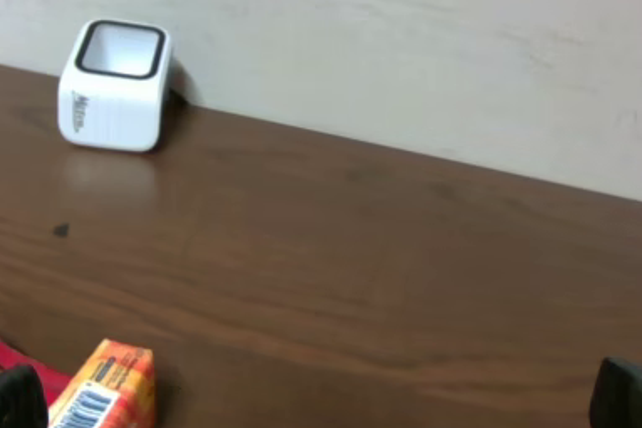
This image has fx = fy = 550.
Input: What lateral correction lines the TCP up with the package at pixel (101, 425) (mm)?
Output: left: 81 mm
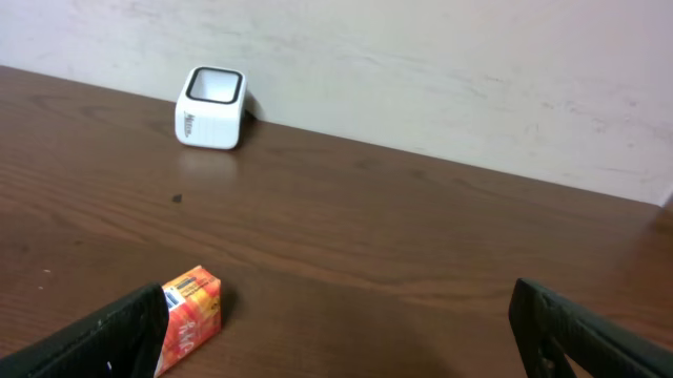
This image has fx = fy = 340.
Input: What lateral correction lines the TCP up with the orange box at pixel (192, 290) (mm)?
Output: left: 92 mm
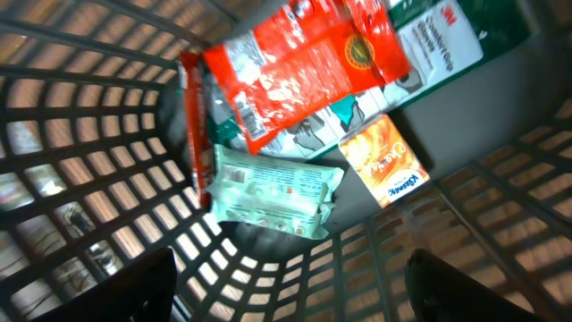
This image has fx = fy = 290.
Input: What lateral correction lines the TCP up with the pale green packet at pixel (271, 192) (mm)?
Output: left: 17 mm
